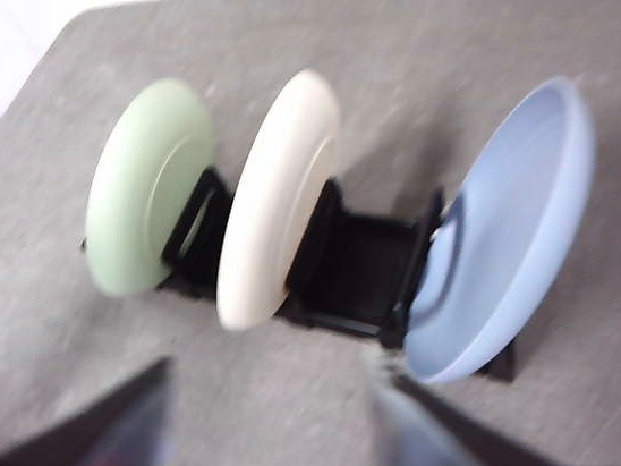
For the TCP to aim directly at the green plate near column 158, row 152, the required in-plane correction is nine centimetres to the left and one centimetre up.
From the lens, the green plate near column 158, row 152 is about forty-one centimetres away.
